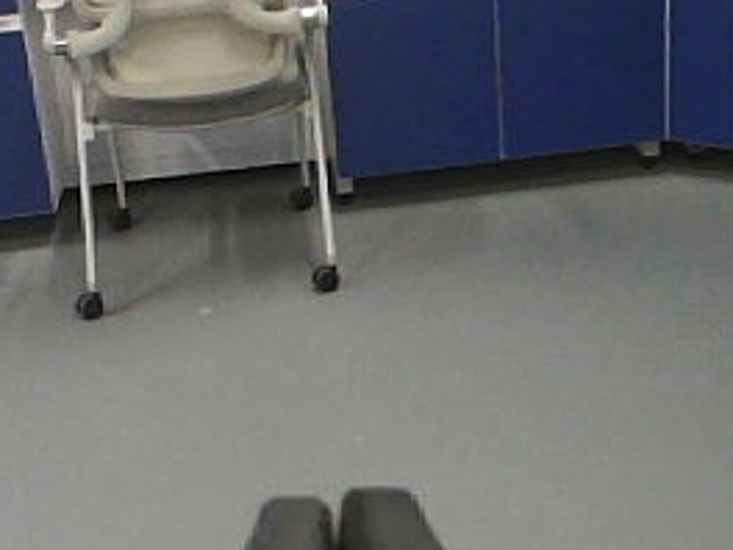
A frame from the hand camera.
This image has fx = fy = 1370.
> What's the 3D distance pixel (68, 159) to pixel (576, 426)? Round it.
Just about 1.5 metres.
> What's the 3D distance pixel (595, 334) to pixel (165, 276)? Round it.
Just about 0.9 metres.
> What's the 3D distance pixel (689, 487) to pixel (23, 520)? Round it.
Just about 1.0 metres.
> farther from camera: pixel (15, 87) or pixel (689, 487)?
Pixel (15, 87) is the farther one.
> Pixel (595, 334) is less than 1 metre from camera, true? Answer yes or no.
No.
